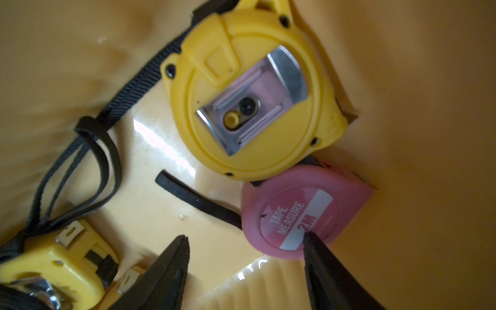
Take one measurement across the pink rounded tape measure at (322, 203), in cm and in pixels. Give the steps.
Real span ~ 6.8 cm
Endpoints: (243, 230), (371, 187)
Span in pixels = sqrt((371 - 243)**2 + (230 - 187)**2) = 135 px
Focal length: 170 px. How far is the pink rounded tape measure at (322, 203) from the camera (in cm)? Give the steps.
Depth = focal length * real span / span in pixels = 170 * 6.8 / 135 = 8.6 cm
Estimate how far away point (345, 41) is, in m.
0.08
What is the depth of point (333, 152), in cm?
9.7
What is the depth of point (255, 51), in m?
0.06
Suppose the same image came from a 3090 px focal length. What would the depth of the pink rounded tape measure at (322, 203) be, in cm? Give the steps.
Depth = focal length * real span / span in pixels = 3090 * 6.8 / 135 = 155.6 cm
